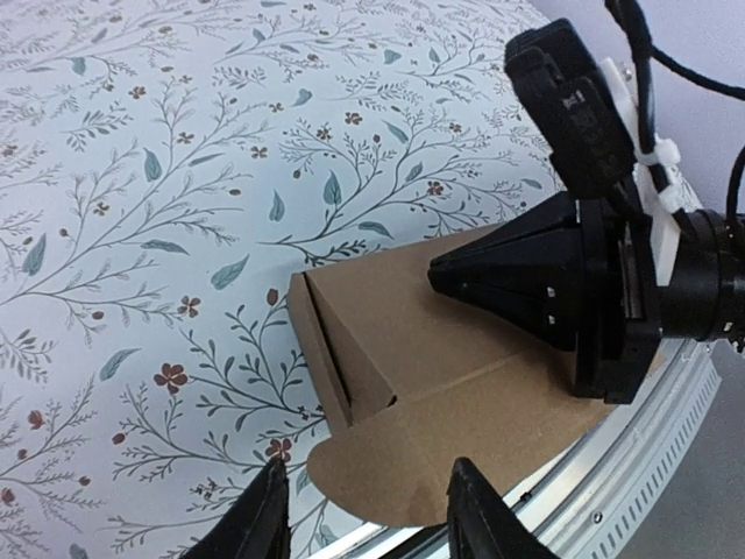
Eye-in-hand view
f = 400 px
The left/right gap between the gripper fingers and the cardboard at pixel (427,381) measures 0.023 m right.
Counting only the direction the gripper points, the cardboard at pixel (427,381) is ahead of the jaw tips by 0.059 m.
